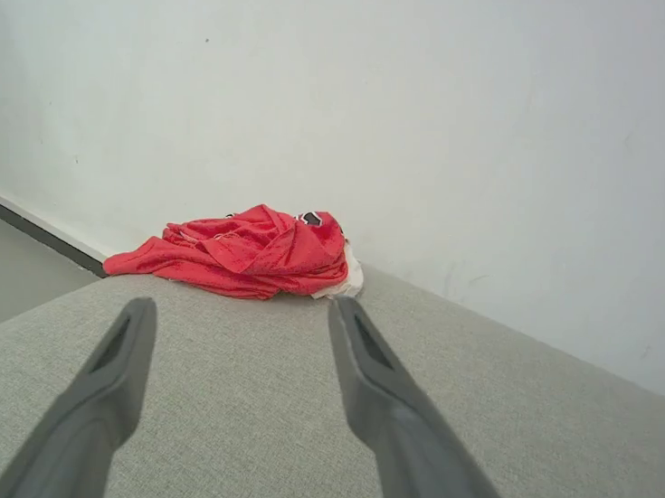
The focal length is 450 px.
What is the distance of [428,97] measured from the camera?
65.8 cm

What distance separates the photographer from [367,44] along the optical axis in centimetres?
66.4

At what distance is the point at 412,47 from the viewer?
2.117 feet

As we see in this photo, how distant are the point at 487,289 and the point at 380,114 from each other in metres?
0.305

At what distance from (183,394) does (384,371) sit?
24.5 centimetres

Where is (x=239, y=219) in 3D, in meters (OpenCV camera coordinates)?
(-0.099, -0.031, 0.468)

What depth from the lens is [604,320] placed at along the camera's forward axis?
661 millimetres

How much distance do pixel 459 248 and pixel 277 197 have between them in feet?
1.014

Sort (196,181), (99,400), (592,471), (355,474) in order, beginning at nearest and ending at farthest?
(99,400) < (355,474) < (592,471) < (196,181)

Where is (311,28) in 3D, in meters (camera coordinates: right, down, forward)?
(-0.032, -0.337, 0.682)

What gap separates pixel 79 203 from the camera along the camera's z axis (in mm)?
988

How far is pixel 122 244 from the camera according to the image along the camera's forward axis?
0.967 meters

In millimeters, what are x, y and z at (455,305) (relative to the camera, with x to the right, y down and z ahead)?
(141, 67, 555)

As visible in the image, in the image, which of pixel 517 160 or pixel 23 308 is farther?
pixel 23 308

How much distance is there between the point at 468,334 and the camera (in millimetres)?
477

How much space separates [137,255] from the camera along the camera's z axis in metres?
0.451

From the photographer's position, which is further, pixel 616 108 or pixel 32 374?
pixel 616 108

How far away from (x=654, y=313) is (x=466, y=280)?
22.9cm

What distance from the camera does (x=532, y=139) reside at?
0.630 metres

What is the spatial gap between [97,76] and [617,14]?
870 mm

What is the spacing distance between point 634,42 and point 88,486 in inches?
27.14

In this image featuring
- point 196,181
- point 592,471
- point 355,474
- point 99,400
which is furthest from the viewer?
point 196,181

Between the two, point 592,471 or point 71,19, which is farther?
point 71,19
